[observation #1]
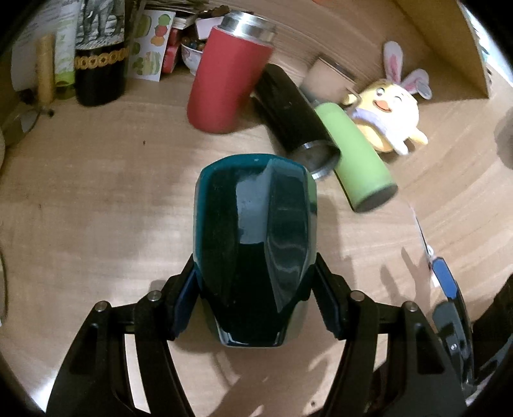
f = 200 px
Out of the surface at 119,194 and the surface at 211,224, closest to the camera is the surface at 211,224.
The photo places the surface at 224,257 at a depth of 3.3 inches.
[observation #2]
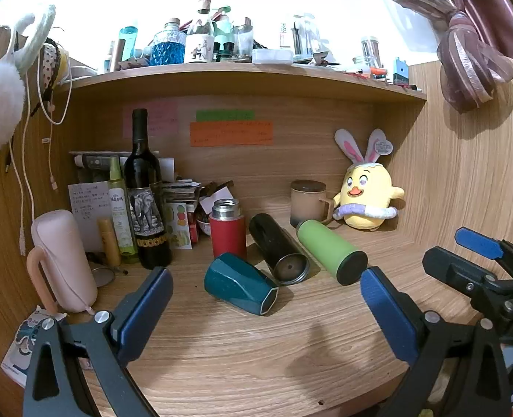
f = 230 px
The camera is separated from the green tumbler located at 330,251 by 14.5 inches.
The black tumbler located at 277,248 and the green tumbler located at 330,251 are 3.6 inches apart.
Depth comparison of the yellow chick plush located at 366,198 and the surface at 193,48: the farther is the yellow chick plush located at 366,198.
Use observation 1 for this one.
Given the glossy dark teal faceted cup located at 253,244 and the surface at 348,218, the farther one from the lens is the surface at 348,218.
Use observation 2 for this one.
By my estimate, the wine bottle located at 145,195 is 13.9 inches from the camera.
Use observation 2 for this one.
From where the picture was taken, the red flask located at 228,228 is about 14.4 inches away.
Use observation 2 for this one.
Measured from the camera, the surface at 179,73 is 11.3 inches away.
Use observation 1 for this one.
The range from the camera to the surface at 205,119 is 7.0 inches.
